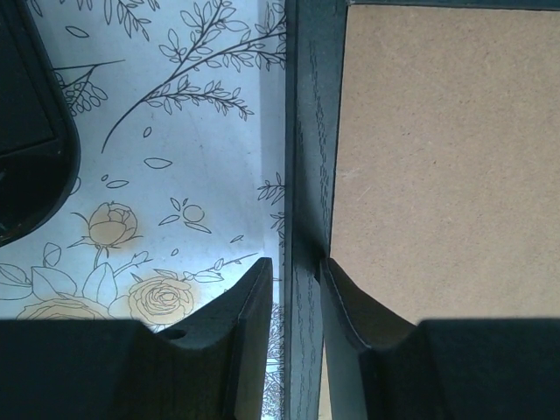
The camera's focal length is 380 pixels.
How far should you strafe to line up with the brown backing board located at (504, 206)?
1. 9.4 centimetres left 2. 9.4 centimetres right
2.
